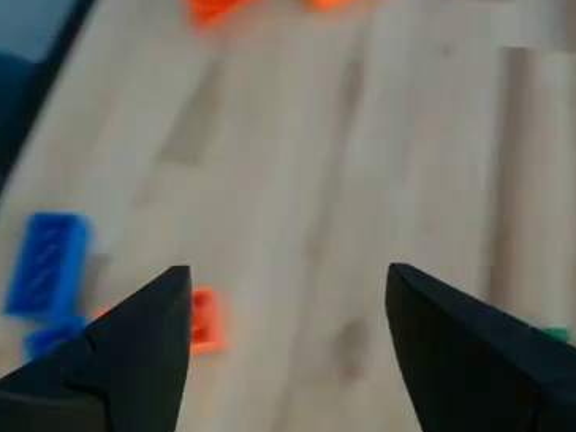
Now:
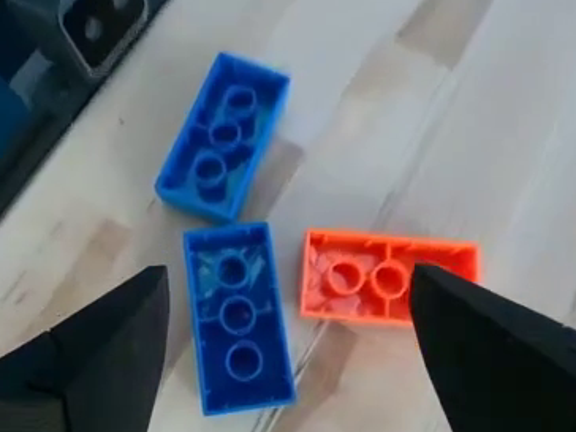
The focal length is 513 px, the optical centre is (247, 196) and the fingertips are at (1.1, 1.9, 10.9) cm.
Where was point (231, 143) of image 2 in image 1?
[49, 269]
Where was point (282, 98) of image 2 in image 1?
[74, 230]
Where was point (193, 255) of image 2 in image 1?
[37, 349]
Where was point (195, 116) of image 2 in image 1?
[25, 258]
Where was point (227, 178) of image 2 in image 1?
[49, 293]
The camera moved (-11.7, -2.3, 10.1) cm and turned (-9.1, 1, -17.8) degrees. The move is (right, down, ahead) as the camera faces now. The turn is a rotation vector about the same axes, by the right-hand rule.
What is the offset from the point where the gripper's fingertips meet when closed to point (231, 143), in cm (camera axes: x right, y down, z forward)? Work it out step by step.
In image 1: (49, 269)
Lens distortion: small
With the camera's turn undone = (49, 269) rotated by (9.1, -1, 17.8) degrees = (38, 123)
Parallax in x = 38 − 231 = -193 px
Pixels from centre = 38 − 247 = -209 px
Depth = (focal length × move right − pixels from centre × move ahead) ÷ parallax = (513 × (-11.7) − (-209) × 10.1) ÷ (-193) = (-6002.1 − (-2110.9)) ÷ (-193) = -3891.2 ÷ (-193) = 20.2 cm
Right of the camera = (x − centre x) × depth ÷ focal length = (231 − 247) × 20.2 ÷ 513 = -0.6 cm
Down from the camera = (y − centre y) × depth ÷ focal length = (143 − 196) × 20.2 ÷ 513 = -2.1 cm
Offset = (right, down, depth) − fingertips = (-0.6, -2.1, 20.2) − (1.1, 1.9, 10.9) = (-1.7, -4.0, 9.3) cm
If I closed now, would that point be between the fingertips? no
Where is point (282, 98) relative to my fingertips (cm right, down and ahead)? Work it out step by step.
In image 1: (74, 230)
Lens distortion: small
With the camera's turn undone = (74, 230) rotated by (9.1, -1, 17.8) degrees = (73, 93)
Parallax in x = 73 − 282 = -209 px
Pixels from centre = 73 − 247 = -174 px
Depth = (focal length × move right − pixels from centre × move ahead) ÷ parallax = (513 × (-11.7) − (-174) × 10.1) ÷ (-209) = (-6002.1 − (-1757.4)) ÷ (-209) = -4244.7 ÷ (-209) = 20.3 cm
Right of the camera = (x − centre x) × depth ÷ focal length = (282 − 247) × 20.3 ÷ 513 = 1.4 cm
Down from the camera = (y − centre y) × depth ÷ focal length = (98 − 196) × 20.3 ÷ 513 = -3.9 cm
Offset = (right, down, depth) − fingertips = (1.4, -3.9, 20.3) − (1.1, 1.9, 10.9) = (0.3, -5.8, 9.4) cm
If I closed now, would that point be between the fingertips? no
